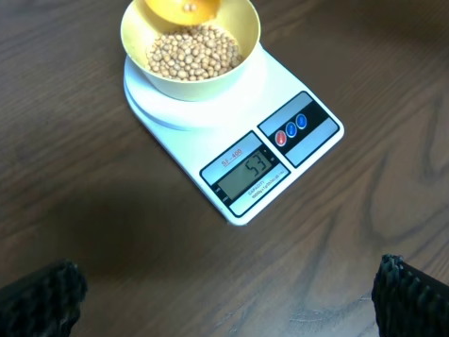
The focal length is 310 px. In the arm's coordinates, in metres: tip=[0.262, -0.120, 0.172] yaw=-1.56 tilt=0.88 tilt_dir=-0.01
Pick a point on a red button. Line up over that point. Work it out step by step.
Red button: at (280, 135)
Where the gripper would land: (224, 297)
Gap right in the image ≈ 0.051 m
Gap up in the image ≈ 0.144 m
Image right, in the arm's axes = (cos(yaw), sin(yaw)) = (cos(-1.56), sin(-1.56)) = (0.011, -1.000)
Image up, in the arm's axes = (-sin(yaw), cos(yaw)) = (1.000, 0.011)
Move = gap right × image right + gap up × image up = 0.051 × (0.011, -1.000) + 0.144 × (1.000, 0.011) = (0.145, -0.049) m
Target = tip + move = (0.262, -0.120) + (0.145, -0.049) = (0.407, -0.169) m
Length of the move = √(0.145² + (-0.049)²) = 0.153 m
Lined up already (within 0.02 m)? 0.153 ≥ 0.02, so no
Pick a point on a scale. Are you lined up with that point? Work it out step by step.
Scale: at (244, 140)
Where the gripper would land: (224, 297)
Gap right in the image ≈ 0.016 m
Gap up in the image ≈ 0.137 m
Image right, in the arm's axes = (cos(yaw), sin(yaw)) = (cos(-1.56), sin(-1.56)) = (0.011, -1.000)
Image up, in the arm's axes = (-sin(yaw), cos(yaw)) = (1.000, 0.011)
Move = gap right × image right + gap up × image up = 0.016 × (0.011, -1.000) + 0.137 × (1.000, 0.011) = (0.137, -0.014) m
Target = tip + move = (0.262, -0.120) + (0.137, -0.014) = (0.399, -0.134) m
Length of the move = √(0.137² + (-0.014)²) = 0.138 m
Lined up (within 0.02 m)? 0.138 ≥ 0.02, so no
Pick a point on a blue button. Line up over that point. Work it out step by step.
Blue button: at (301, 119)
Where the gripper would land: (224, 297)
Gap right in the image ≈ 0.073 m
Gap up in the image ≈ 0.162 m
Image right, in the arm's axes = (cos(yaw), sin(yaw)) = (cos(-1.56), sin(-1.56)) = (0.011, -1.000)
Image up, in the arm's axes = (-sin(yaw), cos(yaw)) = (1.000, 0.011)
Move = gap right × image right + gap up × image up = 0.073 × (0.011, -1.000) + 0.162 × (1.000, 0.011) = (0.163, -0.071) m
Target = tip + move = (0.262, -0.120) + (0.163, -0.071) = (0.425, -0.191) m
Length of the move = √(0.163² + (-0.071)²) = 0.178 m
Lined up already (within 0.02 m)? 0.178 ≥ 0.02, so no
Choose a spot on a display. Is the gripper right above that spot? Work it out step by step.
Display: at (253, 168)
Where the gripper would land: (224, 297)
Gap right in the image ≈ 0.024 m
Gap up in the image ≈ 0.110 m
Image right, in the arm's axes = (cos(yaw), sin(yaw)) = (cos(-1.56), sin(-1.56)) = (0.011, -1.000)
Image up, in the arm's axes = (-sin(yaw), cos(yaw)) = (1.000, 0.011)
Move = gap right × image right + gap up × image up = 0.024 × (0.011, -1.000) + 0.110 × (1.000, 0.011) = (0.110, -0.023) m
Target = tip + move = (0.262, -0.120) + (0.110, -0.023) = (0.372, -0.143) m
Length of the move = √(0.110² + (-0.023)²) = 0.112 m
Lined up (within 0.02 m)? 0.112 ≥ 0.02, so no
